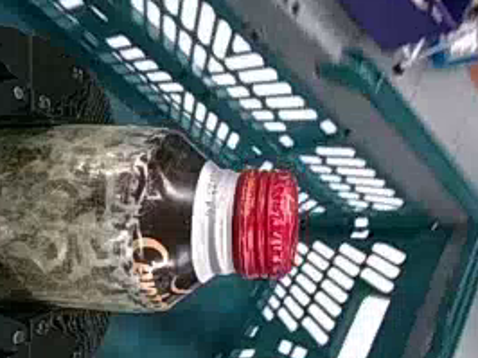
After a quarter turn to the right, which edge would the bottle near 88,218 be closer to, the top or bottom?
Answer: top
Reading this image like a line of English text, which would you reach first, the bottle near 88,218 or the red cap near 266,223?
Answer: the bottle
